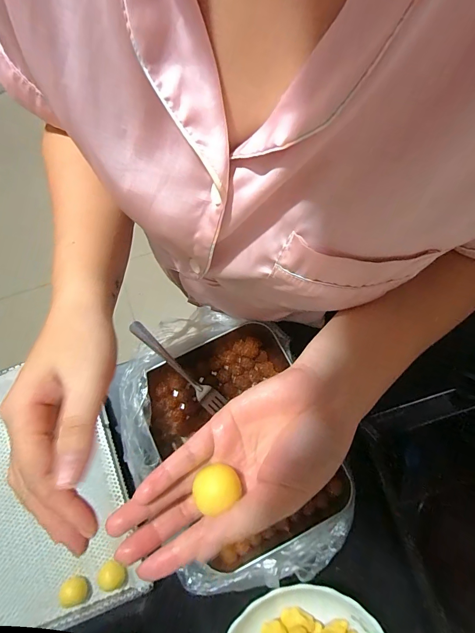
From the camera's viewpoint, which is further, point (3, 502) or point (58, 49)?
point (3, 502)

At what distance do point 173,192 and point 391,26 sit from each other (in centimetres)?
13.6

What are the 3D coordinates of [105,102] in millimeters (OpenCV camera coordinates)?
(-72, -116, 187)

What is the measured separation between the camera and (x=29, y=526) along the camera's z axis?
0.433 metres

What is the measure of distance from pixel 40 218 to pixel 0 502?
141.2 cm

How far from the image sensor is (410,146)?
151 mm

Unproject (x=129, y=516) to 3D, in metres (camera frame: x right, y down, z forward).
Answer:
(-0.062, 0.115, 0.198)

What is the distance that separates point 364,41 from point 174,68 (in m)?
0.092

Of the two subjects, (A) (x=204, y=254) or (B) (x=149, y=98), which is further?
(A) (x=204, y=254)

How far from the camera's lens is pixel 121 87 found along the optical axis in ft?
0.595

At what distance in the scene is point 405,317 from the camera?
0.812 ft

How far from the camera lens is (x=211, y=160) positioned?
0.187 metres

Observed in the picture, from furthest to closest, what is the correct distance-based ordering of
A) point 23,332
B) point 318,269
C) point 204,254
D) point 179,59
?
point 23,332 → point 204,254 → point 318,269 → point 179,59

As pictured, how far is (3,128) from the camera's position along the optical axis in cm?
151.4

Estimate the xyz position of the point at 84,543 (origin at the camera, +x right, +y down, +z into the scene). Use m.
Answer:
(-0.094, 0.139, 0.211)

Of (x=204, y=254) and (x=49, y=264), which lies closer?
(x=204, y=254)

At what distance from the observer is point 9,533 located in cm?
43.0

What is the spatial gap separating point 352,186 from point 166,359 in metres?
0.325

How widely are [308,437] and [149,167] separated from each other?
18.4 centimetres

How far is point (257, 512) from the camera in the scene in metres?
0.188

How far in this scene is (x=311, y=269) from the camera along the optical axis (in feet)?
0.682

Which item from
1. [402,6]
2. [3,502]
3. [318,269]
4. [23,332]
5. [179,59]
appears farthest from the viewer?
[23,332]

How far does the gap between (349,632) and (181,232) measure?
0.466 metres
